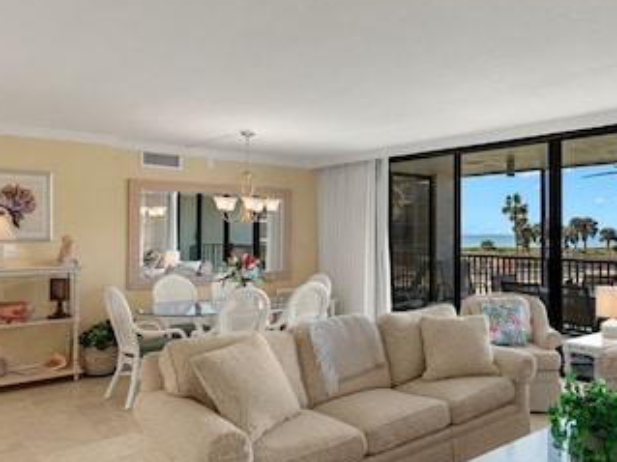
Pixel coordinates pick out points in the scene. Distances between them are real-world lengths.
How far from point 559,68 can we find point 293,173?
4.78m

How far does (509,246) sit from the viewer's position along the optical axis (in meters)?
5.74

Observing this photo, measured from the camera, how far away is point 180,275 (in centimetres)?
661

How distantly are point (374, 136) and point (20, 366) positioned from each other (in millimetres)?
4035

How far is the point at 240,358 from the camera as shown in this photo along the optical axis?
2787mm

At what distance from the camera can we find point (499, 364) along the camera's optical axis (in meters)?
3.40

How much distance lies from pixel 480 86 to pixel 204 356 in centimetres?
245

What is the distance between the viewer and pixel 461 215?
6.03 m

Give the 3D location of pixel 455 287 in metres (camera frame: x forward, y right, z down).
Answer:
(6.19, 1.73, 0.65)

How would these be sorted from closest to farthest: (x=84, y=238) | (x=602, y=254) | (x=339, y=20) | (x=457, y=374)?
1. (x=339, y=20)
2. (x=457, y=374)
3. (x=602, y=254)
4. (x=84, y=238)

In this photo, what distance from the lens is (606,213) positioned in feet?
16.0

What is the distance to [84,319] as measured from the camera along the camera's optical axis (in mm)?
6219

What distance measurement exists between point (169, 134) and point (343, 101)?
2378 mm

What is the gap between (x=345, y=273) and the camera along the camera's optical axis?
7137 mm

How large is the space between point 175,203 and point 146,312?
1.69 meters

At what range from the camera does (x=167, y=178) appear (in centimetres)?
671

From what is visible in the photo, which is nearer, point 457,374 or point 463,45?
point 463,45

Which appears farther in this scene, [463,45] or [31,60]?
[31,60]

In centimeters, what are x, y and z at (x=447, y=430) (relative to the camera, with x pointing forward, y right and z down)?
(297, 78, 111)

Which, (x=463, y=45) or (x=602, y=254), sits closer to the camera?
(x=463, y=45)

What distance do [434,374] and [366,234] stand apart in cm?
353

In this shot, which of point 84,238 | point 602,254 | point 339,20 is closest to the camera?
point 339,20

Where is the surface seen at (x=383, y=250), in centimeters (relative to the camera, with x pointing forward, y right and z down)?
(667, 96, 23)
